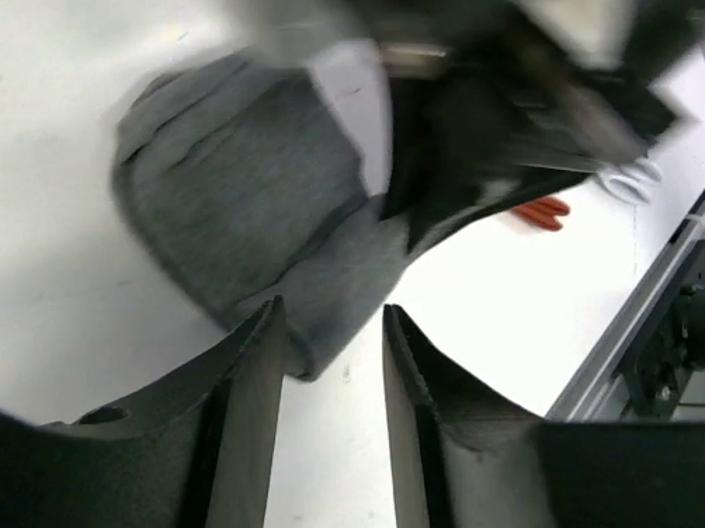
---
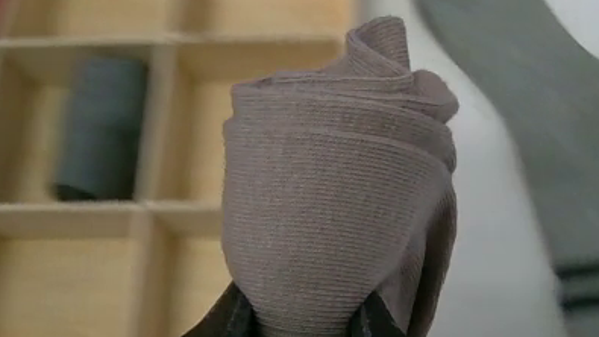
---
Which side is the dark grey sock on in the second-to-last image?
Left.

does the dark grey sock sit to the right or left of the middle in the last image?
Left.

